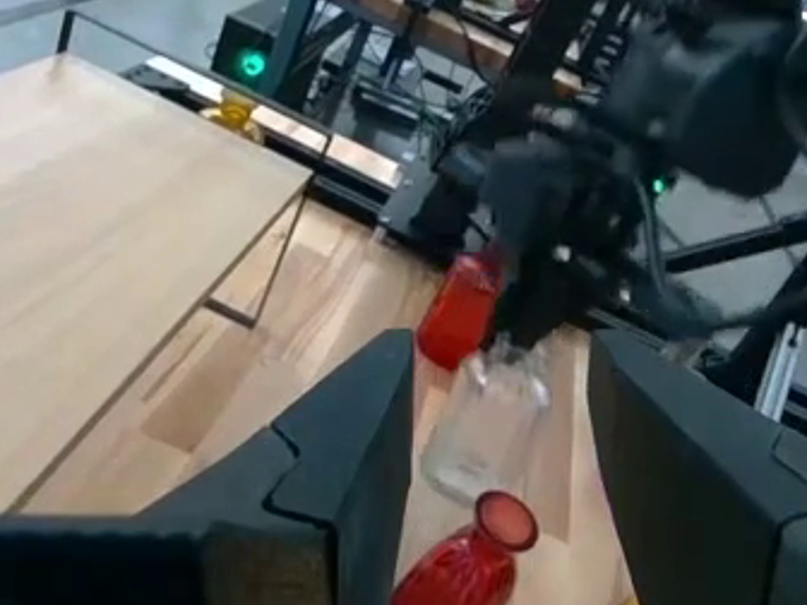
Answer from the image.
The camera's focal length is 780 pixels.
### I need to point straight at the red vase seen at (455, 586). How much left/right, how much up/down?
4 mm left, 259 mm down

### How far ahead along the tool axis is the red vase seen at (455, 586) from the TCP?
222 mm

